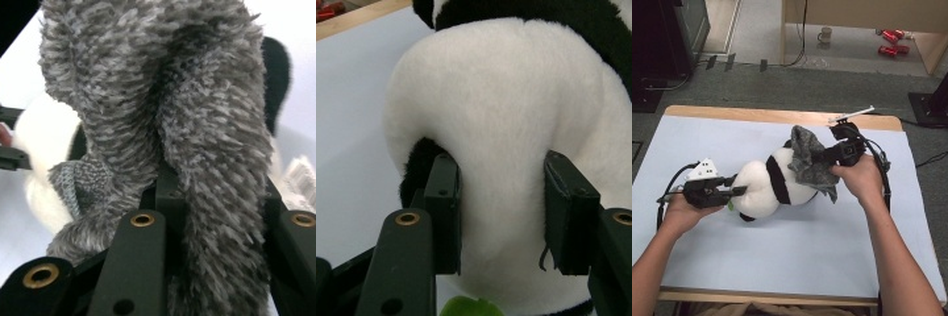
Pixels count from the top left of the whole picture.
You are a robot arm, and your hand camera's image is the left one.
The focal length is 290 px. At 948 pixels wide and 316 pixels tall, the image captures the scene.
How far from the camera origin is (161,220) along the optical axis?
0.072m

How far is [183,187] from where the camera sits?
8.2 cm

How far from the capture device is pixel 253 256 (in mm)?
72

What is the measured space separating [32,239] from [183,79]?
0.306 metres

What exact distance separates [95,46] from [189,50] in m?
0.025

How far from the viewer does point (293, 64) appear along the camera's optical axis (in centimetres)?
25.0

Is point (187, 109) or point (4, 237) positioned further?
point (4, 237)

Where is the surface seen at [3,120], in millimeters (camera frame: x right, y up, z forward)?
(-144, 35, 280)

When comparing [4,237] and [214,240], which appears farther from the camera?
[4,237]

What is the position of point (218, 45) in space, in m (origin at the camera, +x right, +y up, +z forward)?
(0.016, 0.031, 0.076)

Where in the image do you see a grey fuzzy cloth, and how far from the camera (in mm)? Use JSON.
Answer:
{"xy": [167, 112], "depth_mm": 86}

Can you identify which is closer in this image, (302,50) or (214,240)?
(214,240)

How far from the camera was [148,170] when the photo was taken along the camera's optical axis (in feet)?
0.336

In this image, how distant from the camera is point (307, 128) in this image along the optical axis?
22.7 cm

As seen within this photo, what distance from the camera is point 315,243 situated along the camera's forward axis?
6.1cm

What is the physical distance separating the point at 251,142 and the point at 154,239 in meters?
0.035

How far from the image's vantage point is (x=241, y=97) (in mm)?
75

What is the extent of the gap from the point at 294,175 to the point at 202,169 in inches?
6.81
